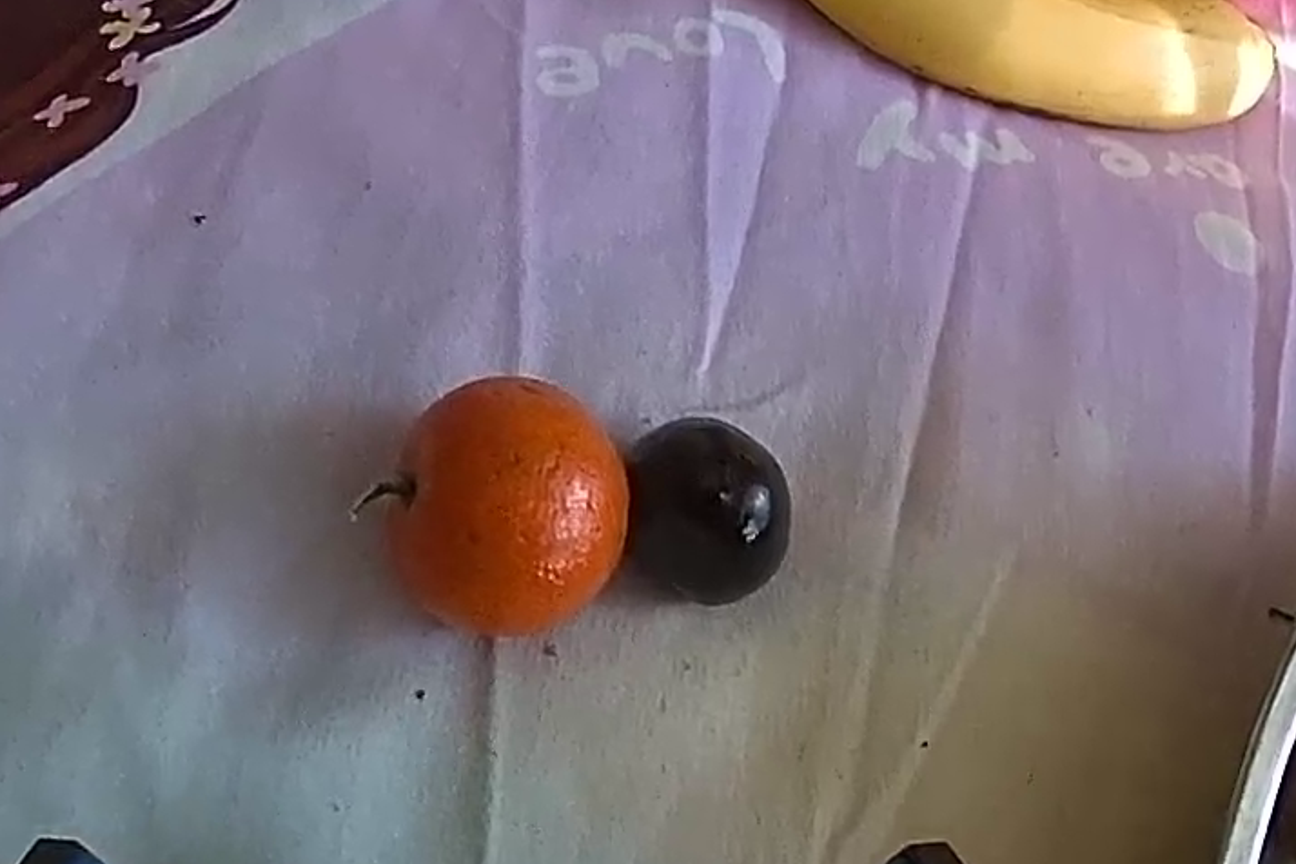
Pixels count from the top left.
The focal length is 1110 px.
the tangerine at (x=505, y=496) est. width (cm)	3.5
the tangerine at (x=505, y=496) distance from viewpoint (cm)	14.6
